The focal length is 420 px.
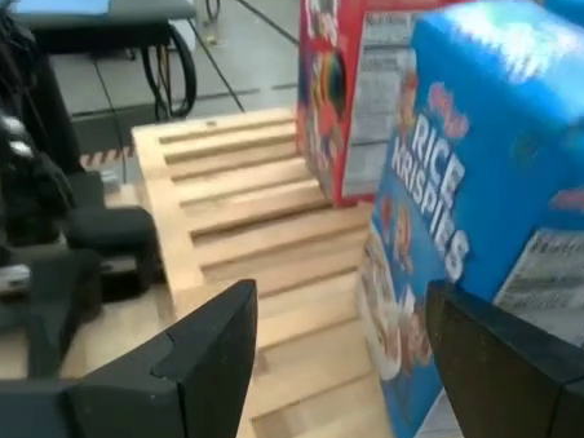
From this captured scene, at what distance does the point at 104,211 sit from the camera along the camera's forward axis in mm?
217

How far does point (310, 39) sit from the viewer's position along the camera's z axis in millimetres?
228

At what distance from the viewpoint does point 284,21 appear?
3.86 metres

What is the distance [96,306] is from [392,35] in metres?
0.20

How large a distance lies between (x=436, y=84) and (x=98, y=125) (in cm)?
253.3

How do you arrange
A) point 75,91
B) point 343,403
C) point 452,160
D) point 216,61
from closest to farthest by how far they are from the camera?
1. point 452,160
2. point 343,403
3. point 75,91
4. point 216,61

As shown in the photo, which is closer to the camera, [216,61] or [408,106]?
[408,106]

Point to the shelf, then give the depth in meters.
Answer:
(235, 198), 0.252 meters

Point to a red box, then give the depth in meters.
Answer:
(346, 82), 0.197 meters

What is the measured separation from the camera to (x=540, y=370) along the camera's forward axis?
0.06 metres

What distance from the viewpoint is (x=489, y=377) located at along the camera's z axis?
0.241 feet

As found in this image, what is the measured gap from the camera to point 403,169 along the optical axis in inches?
5.10

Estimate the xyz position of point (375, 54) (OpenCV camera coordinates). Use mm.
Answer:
(38, -75, 189)

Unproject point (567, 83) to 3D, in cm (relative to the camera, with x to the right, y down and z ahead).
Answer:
(5.2, -2.5, 7.6)

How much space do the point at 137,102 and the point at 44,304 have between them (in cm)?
261.0

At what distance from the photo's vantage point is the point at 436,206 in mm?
110

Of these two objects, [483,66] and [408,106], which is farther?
[408,106]

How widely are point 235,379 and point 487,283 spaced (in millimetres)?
58

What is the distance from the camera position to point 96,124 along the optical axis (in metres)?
2.34
